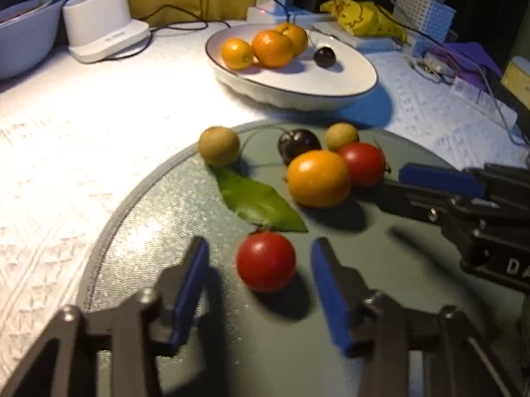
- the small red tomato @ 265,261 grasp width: 2.6 cm.
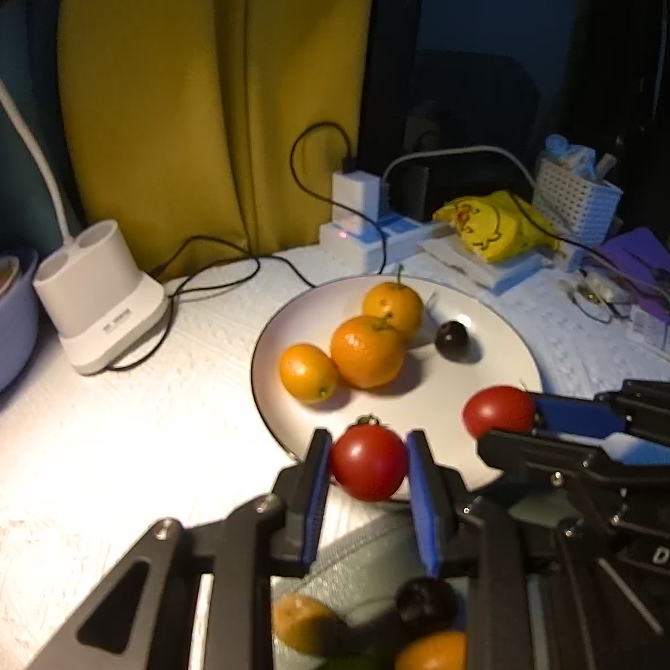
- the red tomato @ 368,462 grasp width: 2.6 cm.
